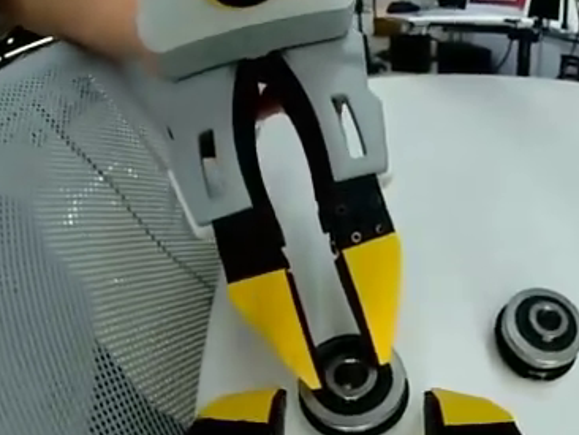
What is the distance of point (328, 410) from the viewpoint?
11.0 cm

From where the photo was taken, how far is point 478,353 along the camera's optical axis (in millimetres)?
123

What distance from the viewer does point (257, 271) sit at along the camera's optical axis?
114 millimetres

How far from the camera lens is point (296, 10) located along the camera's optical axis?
0.087m

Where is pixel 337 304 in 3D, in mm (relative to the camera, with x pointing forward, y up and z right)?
(166, -44, 24)

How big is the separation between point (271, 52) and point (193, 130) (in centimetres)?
4.1

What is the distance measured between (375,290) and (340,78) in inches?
3.14

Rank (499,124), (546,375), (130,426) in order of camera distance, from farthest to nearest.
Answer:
(499,124), (130,426), (546,375)

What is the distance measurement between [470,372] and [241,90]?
0.489 feet

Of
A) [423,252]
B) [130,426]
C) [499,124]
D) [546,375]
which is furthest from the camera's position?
[499,124]

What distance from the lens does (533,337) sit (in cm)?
10.3

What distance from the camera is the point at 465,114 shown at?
0.321 m

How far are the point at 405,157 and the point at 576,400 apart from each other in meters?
0.223

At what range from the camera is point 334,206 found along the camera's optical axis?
117mm

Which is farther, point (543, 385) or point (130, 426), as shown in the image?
point (130, 426)

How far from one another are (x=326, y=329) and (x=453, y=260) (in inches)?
3.16

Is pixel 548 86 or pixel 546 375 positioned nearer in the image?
pixel 546 375

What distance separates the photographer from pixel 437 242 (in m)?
0.183

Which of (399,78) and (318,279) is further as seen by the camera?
(399,78)

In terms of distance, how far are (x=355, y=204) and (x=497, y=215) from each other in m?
0.132

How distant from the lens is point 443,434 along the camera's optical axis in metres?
0.066

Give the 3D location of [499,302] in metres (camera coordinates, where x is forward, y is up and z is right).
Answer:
(0.139, -0.043, 0.102)

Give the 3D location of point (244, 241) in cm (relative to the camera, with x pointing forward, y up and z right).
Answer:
(11.5, -0.8, -1.6)
